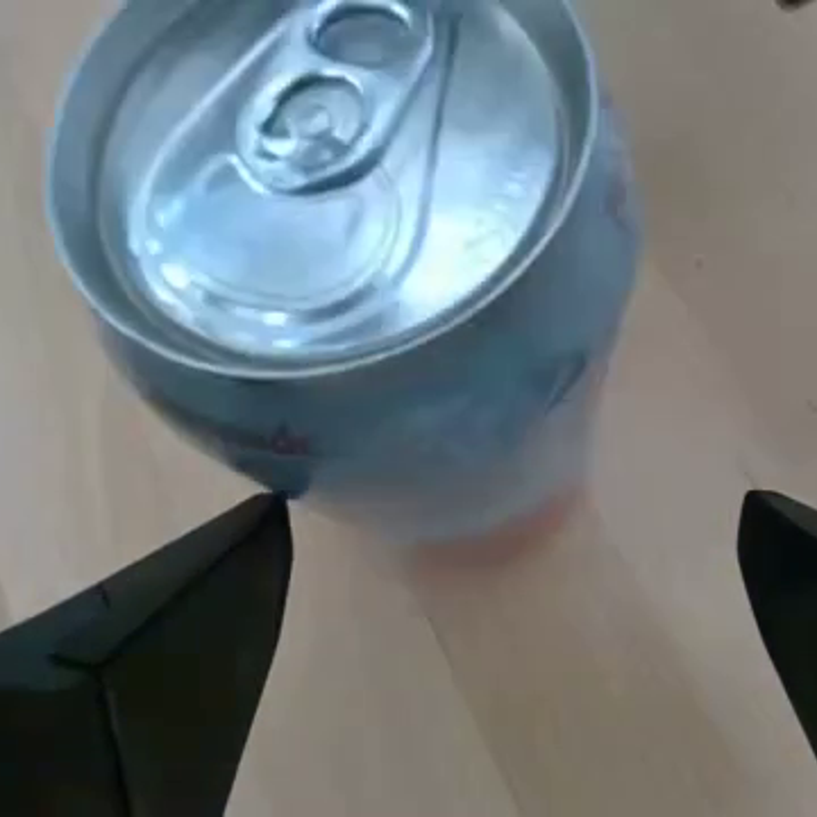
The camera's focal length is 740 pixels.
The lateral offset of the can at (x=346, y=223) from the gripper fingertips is 23 millimeters left.
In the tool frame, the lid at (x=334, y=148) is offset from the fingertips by 25 millimeters left, 53 millimeters up and 2 millimeters forward.
